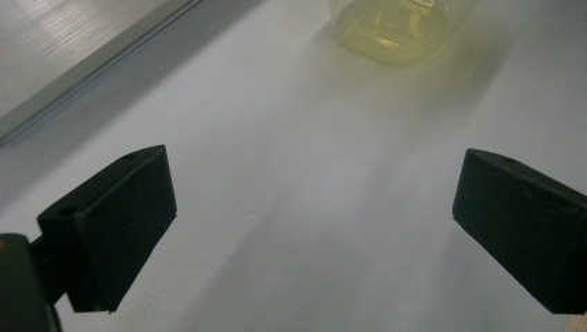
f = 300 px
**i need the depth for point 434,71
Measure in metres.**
0.176

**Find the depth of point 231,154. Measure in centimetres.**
15.8

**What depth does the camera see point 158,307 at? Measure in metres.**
0.122

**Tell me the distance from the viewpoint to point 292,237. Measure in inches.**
5.3

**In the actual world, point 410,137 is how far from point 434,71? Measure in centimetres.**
5.1

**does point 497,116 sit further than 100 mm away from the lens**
Yes.

